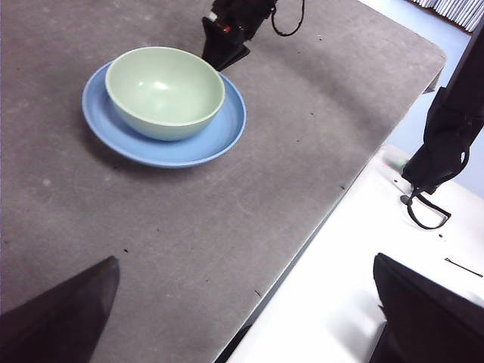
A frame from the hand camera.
fingertip-to-plate at (220, 136) distance ... 14.8 inches
